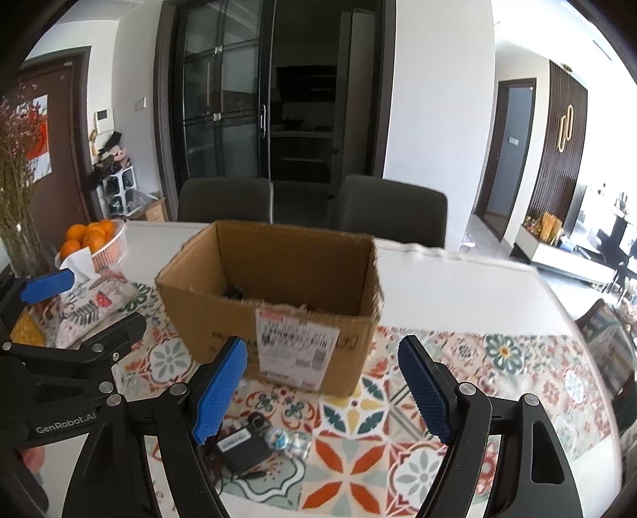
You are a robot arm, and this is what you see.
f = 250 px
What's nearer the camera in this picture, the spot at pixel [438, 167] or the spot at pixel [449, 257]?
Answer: The spot at pixel [449, 257].
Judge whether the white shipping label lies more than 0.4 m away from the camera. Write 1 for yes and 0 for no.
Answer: 0
